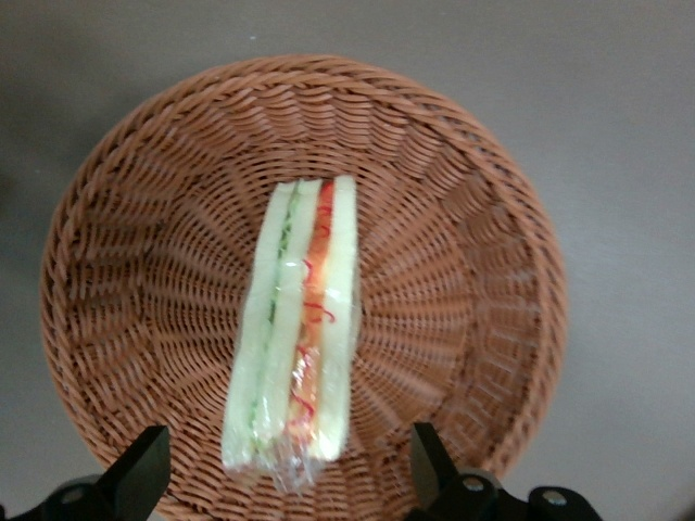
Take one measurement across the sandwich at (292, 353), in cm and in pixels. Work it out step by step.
Actual size ≈ 15.2 cm
Edge pixels: (279, 488), (310, 180)
Apparent size = √((310 - 279)² + (488 - 180)²) = 310 px
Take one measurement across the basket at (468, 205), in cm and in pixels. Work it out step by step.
Actual size ≈ 28.4 cm
Edge pixels: (40, 288), (565, 288)
Apparent size = 565 - 40 = 525 px
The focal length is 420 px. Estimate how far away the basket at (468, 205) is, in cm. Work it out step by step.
Distance from the camera = focal length × actual size / apparent size = 420 × 28.4 / 525 = 22.7 cm
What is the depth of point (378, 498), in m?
0.269
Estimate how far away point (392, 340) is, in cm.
27.3
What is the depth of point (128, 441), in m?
0.259
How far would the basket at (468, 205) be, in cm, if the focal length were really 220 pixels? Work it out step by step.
Distance from the camera = focal length × actual size / apparent size = 220 × 28.4 / 525 = 11.9 cm
